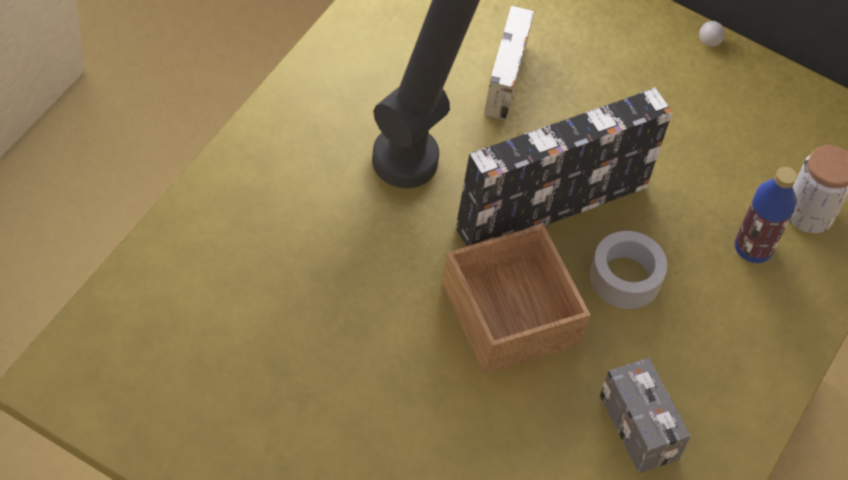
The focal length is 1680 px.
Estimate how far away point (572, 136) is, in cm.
250.2
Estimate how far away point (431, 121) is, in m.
2.563
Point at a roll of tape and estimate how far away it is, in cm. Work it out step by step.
Pixel: (637, 252)
Edges: (616, 306), (640, 233)
Size in pixels = √((640 − 616)² + (306 − 233)²) = 77 px
True size ≈ 12.2 cm
Depth = focal length × true size / size in pixels = 1680 × 12.2 / 77 = 266.2 cm
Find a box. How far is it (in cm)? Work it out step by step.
Pixel: (508, 63)
Edges: (493, 116), (523, 9)
Size in pixels = √((523 − 493)² + (116 − 9)²) = 111 px
True size ≈ 18.7 cm
Depth = focal length × true size / size in pixels = 1680 × 18.7 / 111 = 283.0 cm
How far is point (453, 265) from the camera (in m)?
2.493
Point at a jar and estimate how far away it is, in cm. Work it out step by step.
Pixel: (821, 189)
Edges: (802, 230), (840, 148)
Size in pixels = √((840 − 802)² + (230 − 148)²) = 90 px
True size ≈ 14.8 cm
Depth = focal length × true size / size in pixels = 1680 × 14.8 / 90 = 276.3 cm
